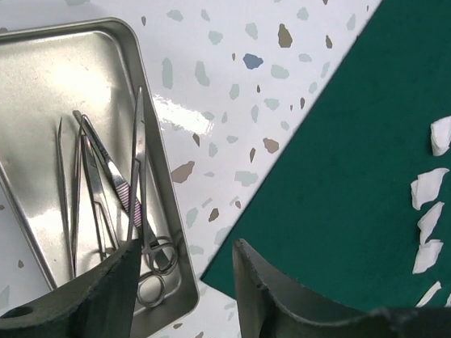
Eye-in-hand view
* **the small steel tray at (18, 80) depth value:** 17 centimetres
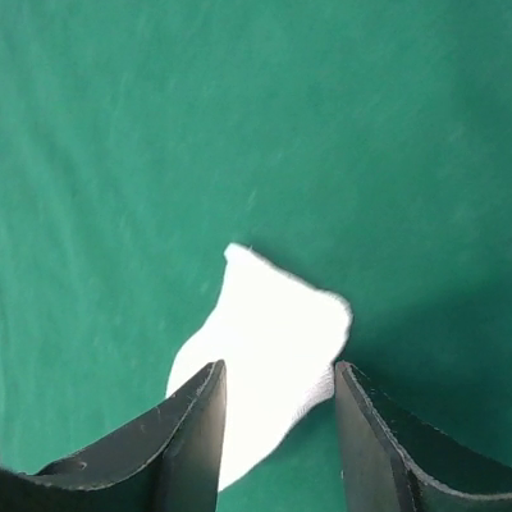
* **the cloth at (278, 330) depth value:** 16 centimetres
